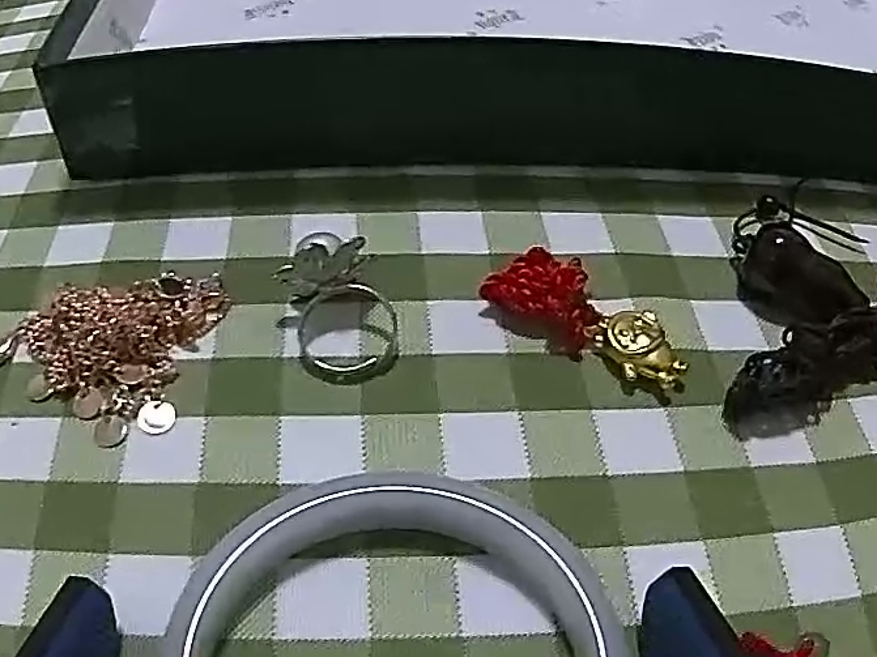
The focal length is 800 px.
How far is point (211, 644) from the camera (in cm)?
11.4
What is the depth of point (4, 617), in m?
0.119
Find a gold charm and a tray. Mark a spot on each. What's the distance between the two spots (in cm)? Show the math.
Gold charm: at (634, 349), depth ≈ 14.9 cm
Tray: at (293, 7), depth ≈ 25.2 cm
Gap across the image ≈ 14.4 cm
Depth gap = 25.2 − 14.9 = 10.3 cm
Total distance = √(gap across the image² + depth gap²) = √(14.4² + 10.3²) = 17.7 cm
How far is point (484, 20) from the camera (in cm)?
24.6
